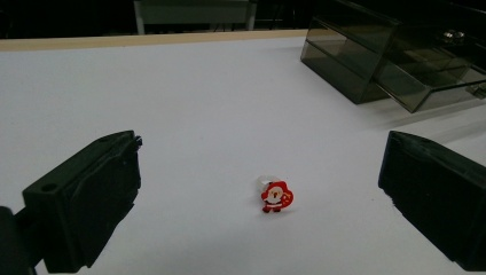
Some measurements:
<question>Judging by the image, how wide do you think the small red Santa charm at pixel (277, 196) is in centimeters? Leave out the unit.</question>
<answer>2.4</answer>
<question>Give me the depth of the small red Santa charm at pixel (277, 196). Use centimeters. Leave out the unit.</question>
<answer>18.7</answer>
